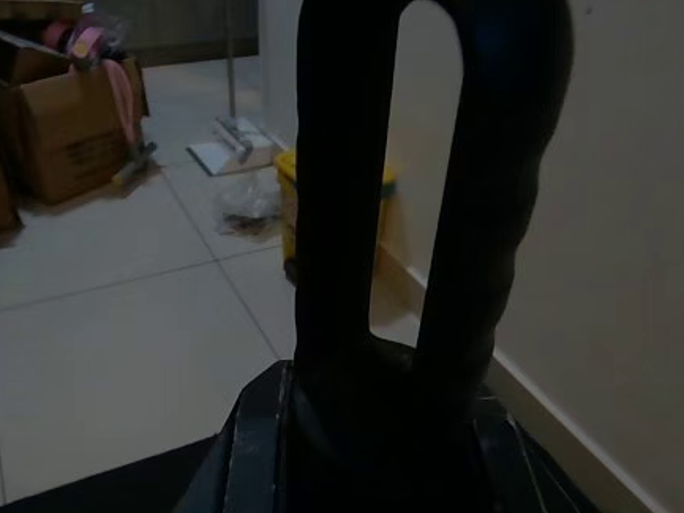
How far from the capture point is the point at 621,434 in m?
0.905

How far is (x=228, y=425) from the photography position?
0.081m

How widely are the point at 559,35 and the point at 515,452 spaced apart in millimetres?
49

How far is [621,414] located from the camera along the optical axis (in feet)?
2.941

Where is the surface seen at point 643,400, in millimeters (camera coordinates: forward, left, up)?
(861, -412, -197)

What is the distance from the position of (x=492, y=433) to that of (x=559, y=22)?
48 millimetres

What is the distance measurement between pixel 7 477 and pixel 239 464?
39.93 inches

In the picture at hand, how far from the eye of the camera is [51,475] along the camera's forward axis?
35.68 inches

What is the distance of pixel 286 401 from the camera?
0.081m

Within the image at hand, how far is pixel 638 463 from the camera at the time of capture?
890mm

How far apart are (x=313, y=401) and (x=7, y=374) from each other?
1.170 metres

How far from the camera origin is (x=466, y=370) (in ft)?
0.223

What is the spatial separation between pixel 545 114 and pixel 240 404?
52 mm

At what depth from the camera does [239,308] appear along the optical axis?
4.174ft

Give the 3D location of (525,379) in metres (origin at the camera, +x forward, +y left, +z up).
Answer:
(1.048, -0.304, -0.206)

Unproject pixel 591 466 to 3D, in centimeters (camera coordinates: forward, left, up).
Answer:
(94.0, -37.6, -31.8)

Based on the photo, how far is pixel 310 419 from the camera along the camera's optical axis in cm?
7.4
